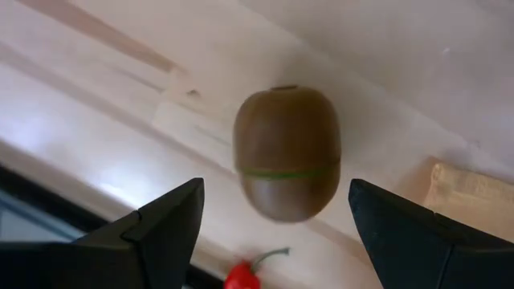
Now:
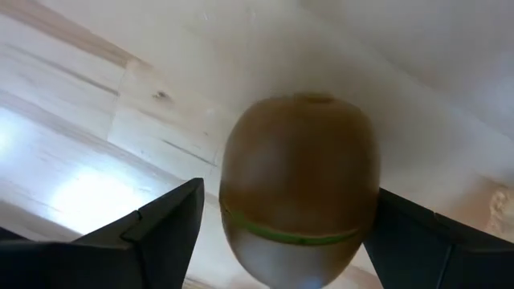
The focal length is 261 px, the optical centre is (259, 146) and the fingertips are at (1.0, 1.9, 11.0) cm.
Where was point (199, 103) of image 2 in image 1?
[220, 98]
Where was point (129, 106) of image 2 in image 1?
[170, 100]
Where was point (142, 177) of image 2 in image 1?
[180, 157]
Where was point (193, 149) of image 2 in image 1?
[214, 133]
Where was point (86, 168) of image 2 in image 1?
[135, 149]
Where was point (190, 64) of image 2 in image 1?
[214, 70]
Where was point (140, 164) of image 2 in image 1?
[178, 146]
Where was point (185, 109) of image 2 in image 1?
[209, 102]
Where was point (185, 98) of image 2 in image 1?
[210, 94]
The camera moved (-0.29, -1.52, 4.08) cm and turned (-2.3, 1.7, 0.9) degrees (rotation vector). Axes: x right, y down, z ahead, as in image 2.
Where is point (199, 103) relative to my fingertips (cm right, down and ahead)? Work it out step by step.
Match in image 1: (220, 98)
Lens distortion: small
Without the rotation = (220, 98) rotated by (2.3, -1.7, -0.9) degrees = (211, 88)
Parallax in y = 88 − 103 = -15 px
Pixels from centre = 88 − 146 = -58 px
Depth = (focal length × move down − pixels from centre × move ahead) / parallax = (261 × (-1.52) − (-58) × 4.08) / (-15) = (-396.72 − (-236.64)) / (-15) = -160.08 / (-15) = 10.7 cm
Right of the camera = (x − centre x) × depth / focal length = (199 − 259) × 10.7 / 261 = -2.5 cm
Down from the camera = (y − centre y) × depth / focal length = (103 − 146) × 10.7 / 261 = -1.8 cm
From the fingertips = (right, down, depth) − fingertips = (-2.5, -1.8, 10.7) − (1.0, 1.9, 11.0) = (-3.5, -3.7, -0.3) cm
Would the fingertips close on that exact spot? no
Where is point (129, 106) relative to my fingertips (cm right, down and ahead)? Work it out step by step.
Match in image 1: (170, 100)
Lens distortion: small
Without the rotation = (170, 100) rotated by (2.3, -1.7, -0.9) degrees = (160, 90)
Parallax in x = 160 − 129 = 31 px
Pixels from centre = 160 − 259 = -99 px
Depth = (focal length × move right − pixels from centre × move ahead) / parallax = (261 × (-0.29) − (-99) × 4.08) / 31 = (-75.69 − (-403.92)) / 31 = 328.23 / 31 = 10.6 cm
Right of the camera = (x − centre x) × depth / focal length = (129 − 259) × 10.6 / 261 = -5.3 cm
Down from the camera = (y − centre y) × depth / focal length = (106 − 146) × 10.6 / 261 = -1.6 cm
From the fingertips = (right, down, depth) − fingertips = (-5.3, -1.6, 10.6) − (1.0, 1.9, 11.0) = (-6.3, -3.5, -0.4) cm
Would the fingertips close on that exact spot? no
